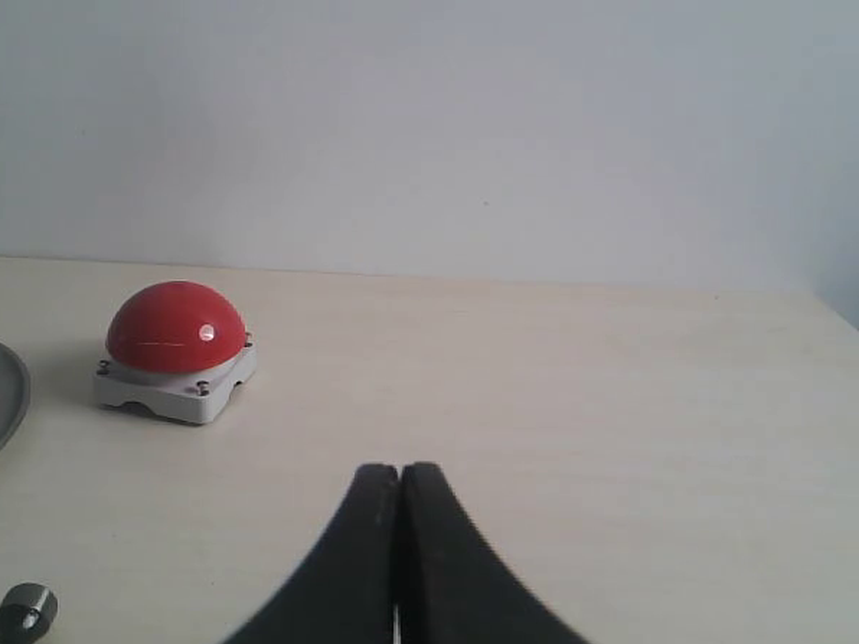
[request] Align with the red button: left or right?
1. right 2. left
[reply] 2. left
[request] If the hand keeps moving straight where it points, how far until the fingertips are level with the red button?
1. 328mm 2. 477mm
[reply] 1. 328mm
